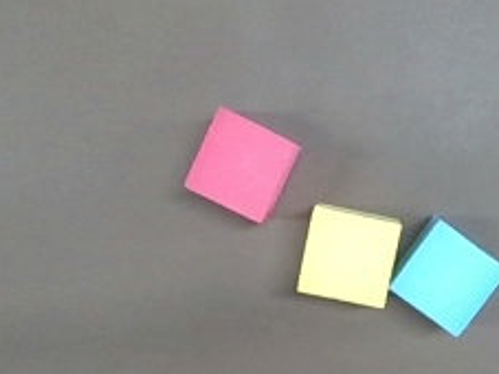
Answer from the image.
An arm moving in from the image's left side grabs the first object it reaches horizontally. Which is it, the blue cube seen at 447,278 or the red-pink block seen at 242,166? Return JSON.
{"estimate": "the red-pink block"}

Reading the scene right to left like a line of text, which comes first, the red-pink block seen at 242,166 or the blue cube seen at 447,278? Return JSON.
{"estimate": "the blue cube"}

